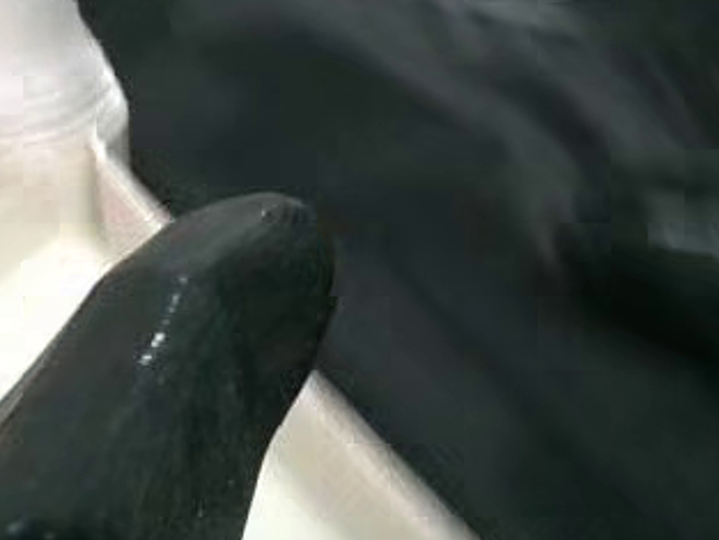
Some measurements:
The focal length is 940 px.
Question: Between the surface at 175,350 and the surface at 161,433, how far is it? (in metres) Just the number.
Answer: 0.006

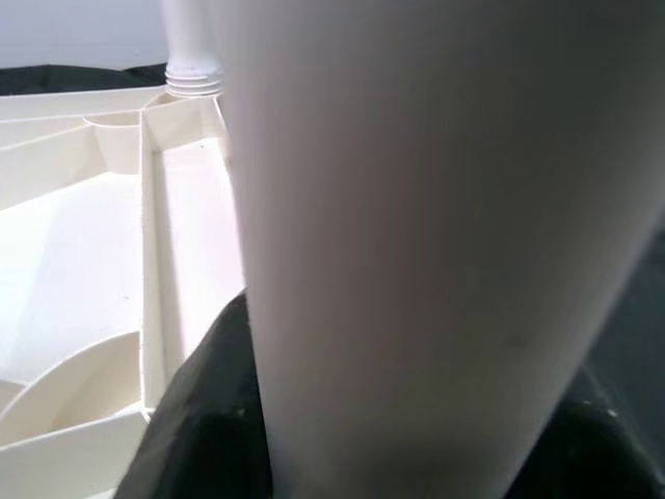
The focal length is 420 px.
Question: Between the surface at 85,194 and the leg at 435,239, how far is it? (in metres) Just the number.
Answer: 0.217

